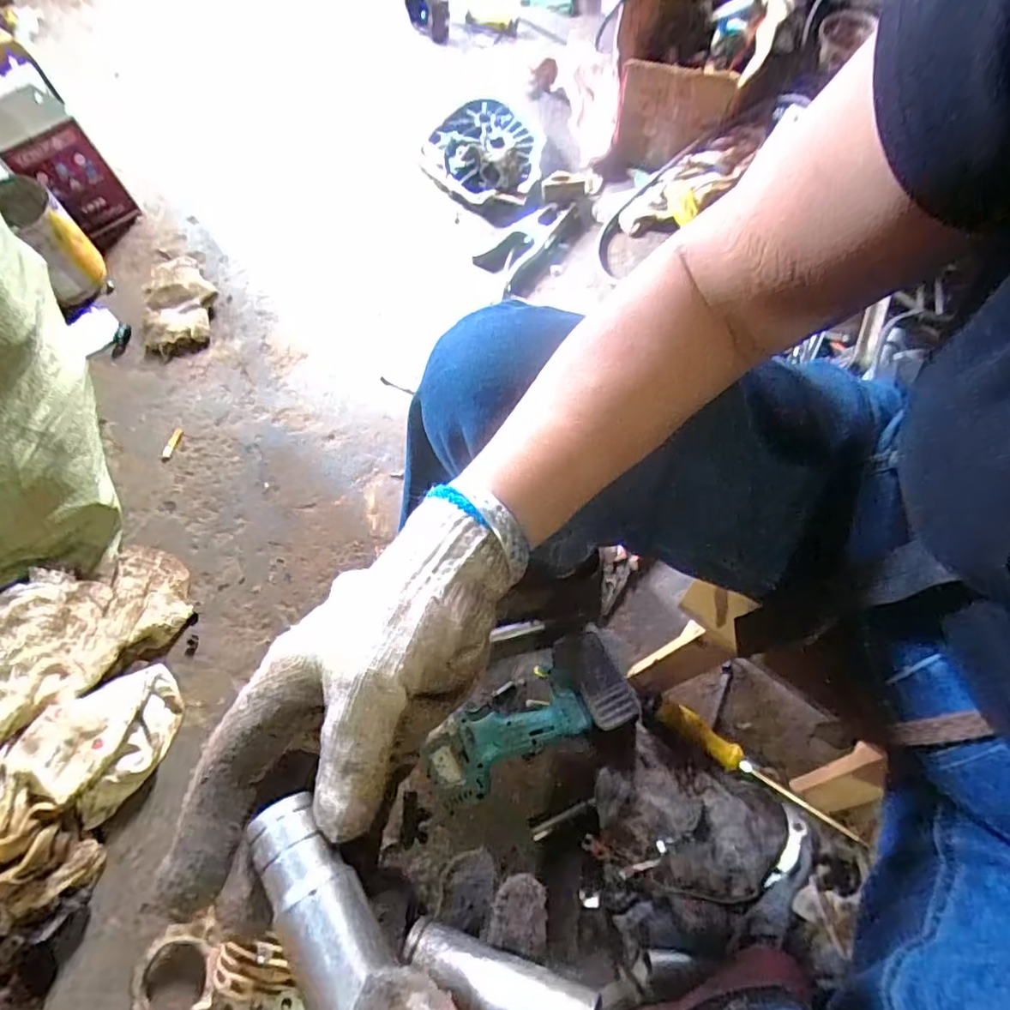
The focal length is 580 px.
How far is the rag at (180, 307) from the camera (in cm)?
89.1
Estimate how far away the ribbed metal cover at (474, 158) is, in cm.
94.4
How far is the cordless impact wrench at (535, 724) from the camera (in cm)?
65.8
